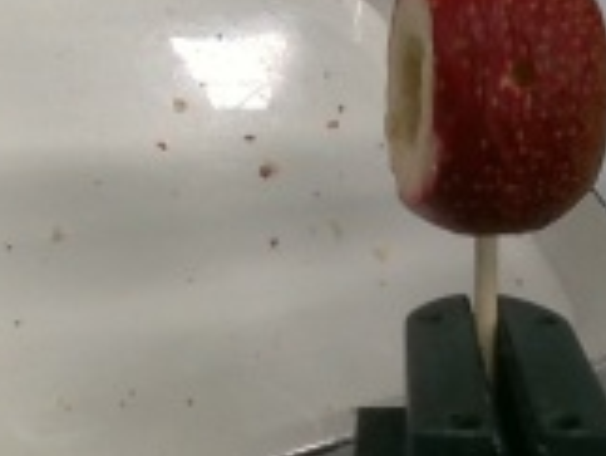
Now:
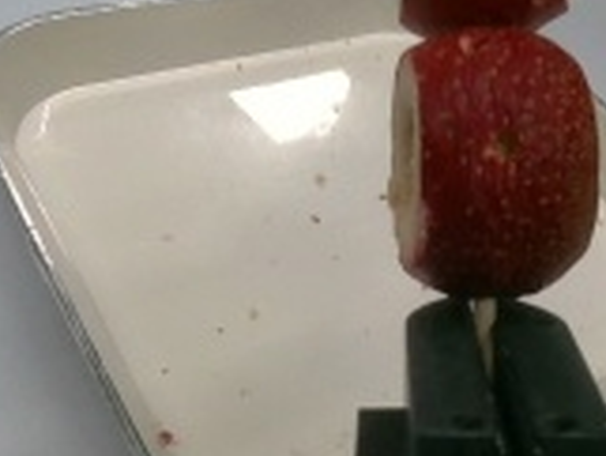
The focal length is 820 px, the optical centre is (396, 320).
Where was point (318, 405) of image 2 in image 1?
[111, 350]
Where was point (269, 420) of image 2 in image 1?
[41, 359]
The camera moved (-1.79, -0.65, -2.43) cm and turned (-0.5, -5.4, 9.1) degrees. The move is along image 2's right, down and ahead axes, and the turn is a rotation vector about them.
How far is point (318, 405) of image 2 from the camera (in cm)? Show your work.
Same point in image 1: (111, 350)
Lens distortion: small
With the camera's turn undone = (111, 350) rotated by (0.5, 5.4, -9.1) degrees = (202, 380)
Parallax in x = 202 - 318 = -116 px
Pixels from centre = 202 - 396 = -194 px
Depth = (focal length · move right - pixels from centre · move ahead) / parallax = (820 · (-1.79) - (-194) · (-2.43)) / (-116) = (-1467.8 - 471.42) / (-116) = -1939.22 / (-116) = 16.7 cm
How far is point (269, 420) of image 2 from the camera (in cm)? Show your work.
Same point in image 1: (41, 359)
Lens distortion: small
With the camera's turn undone = (41, 359) rotated by (0.5, 5.4, -9.1) degrees = (139, 398)
Parallax in x = 139 - 269 = -130 px
Pixels from centre = 139 - 396 = -257 px
Depth = (focal length · move right - pixels from centre · move ahead) / parallax = (820 · (-1.79) - (-257) · (-2.43)) / (-130) = (-1467.8 - 624.51) / (-130) = -2092.31 / (-130) = 16.1 cm
